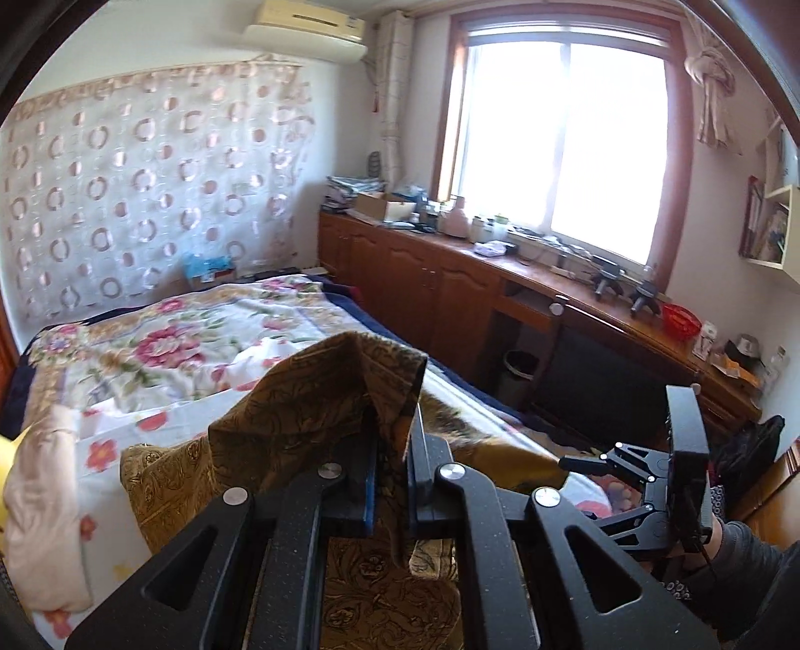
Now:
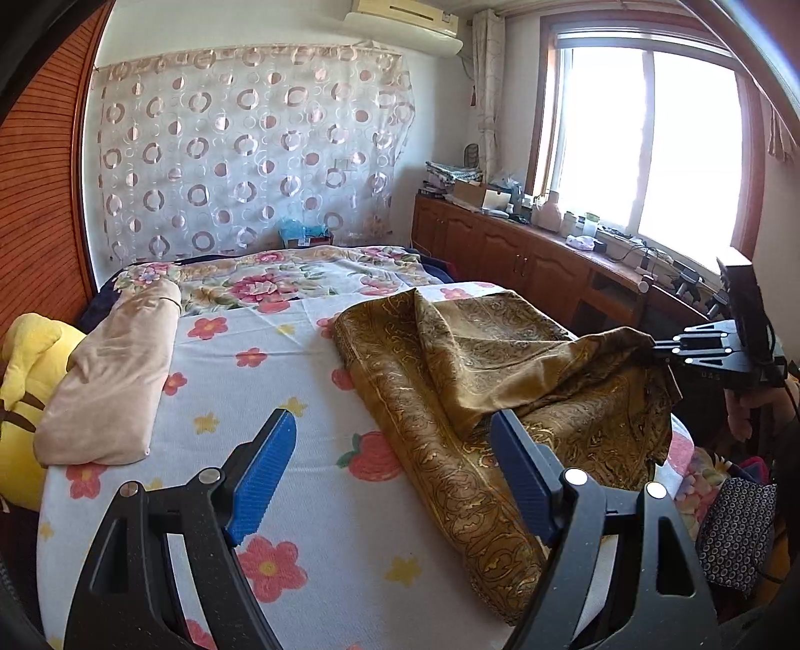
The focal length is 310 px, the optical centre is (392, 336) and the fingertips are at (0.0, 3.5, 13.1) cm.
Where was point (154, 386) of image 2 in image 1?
[73, 536]
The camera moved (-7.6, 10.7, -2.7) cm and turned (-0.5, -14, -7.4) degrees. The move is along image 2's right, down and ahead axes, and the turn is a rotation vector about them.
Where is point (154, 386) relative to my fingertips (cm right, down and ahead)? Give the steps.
In image 1: (73, 536)
Lens distortion: too large to triangulate
Estimated depth ≈ 21.4 cm
Right of the camera ≈ -21.3 cm
Down from the camera ≈ 4.5 cm
Offset = (right, down, depth) - fingertips = (-21.3, 4.5, 21.4) - (0.0, 3.5, 13.1) = (-21.3, 1.0, 8.3) cm
Would closing now pinch that exact spot? no
